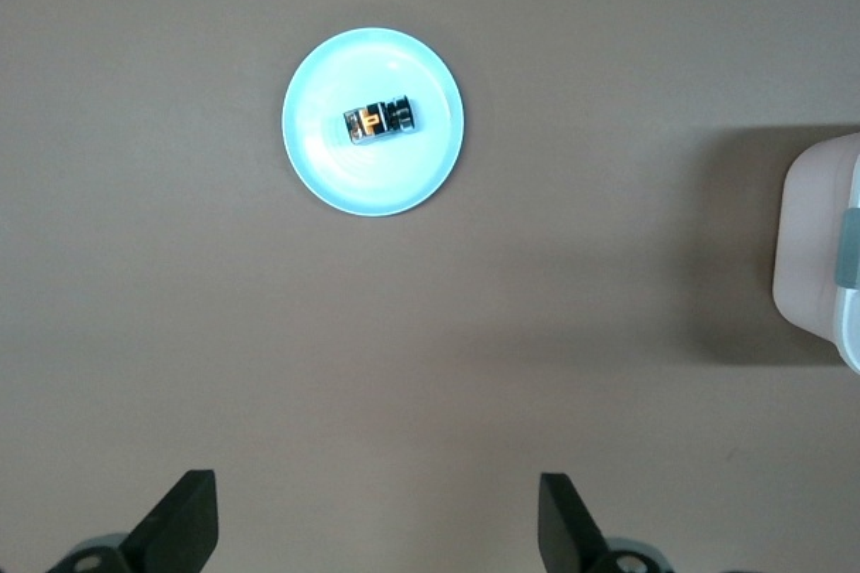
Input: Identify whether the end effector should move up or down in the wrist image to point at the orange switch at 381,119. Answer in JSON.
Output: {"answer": "up"}
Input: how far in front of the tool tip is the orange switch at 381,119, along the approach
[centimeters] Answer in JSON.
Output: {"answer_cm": 39.3}
